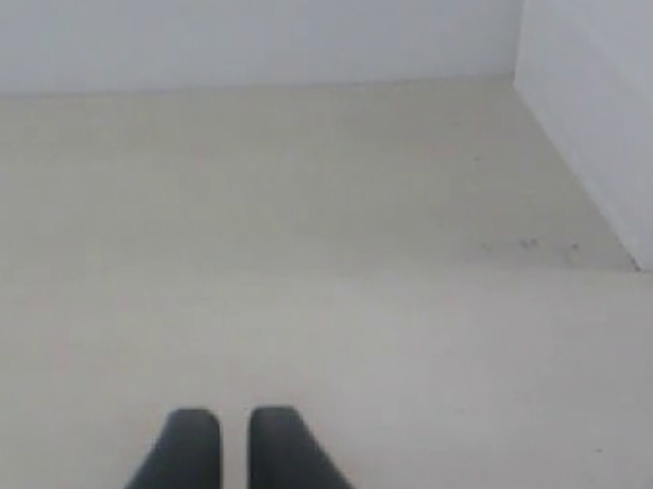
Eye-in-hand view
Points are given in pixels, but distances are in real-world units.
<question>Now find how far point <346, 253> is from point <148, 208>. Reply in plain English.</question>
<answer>The estimated distance from point <346, 253> to point <148, 208> is 12.0 centimeters.</answer>
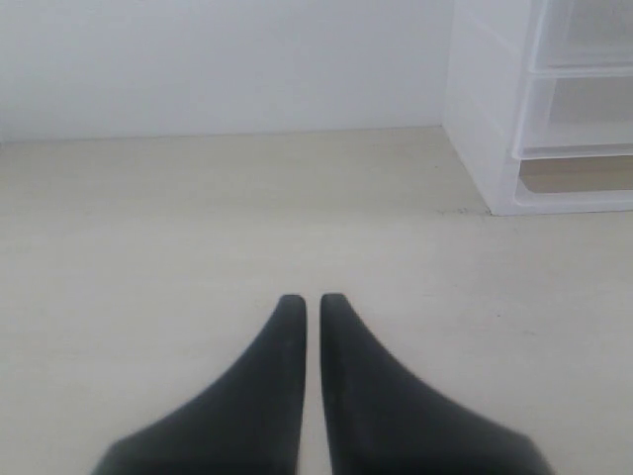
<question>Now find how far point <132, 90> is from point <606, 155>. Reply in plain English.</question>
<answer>The estimated distance from point <132, 90> to point <606, 155> is 56.4 centimeters.</answer>
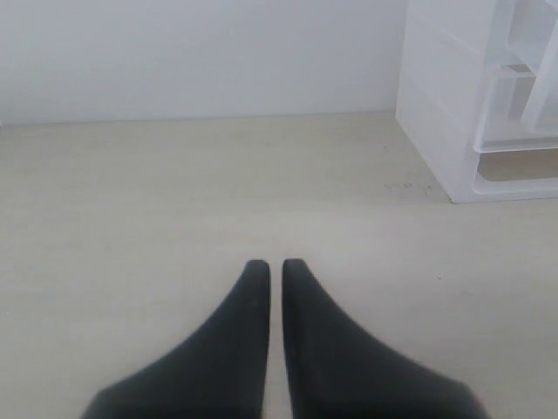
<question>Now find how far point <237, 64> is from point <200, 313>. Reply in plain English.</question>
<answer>The estimated distance from point <237, 64> to point <200, 313> is 40.5 centimeters.</answer>
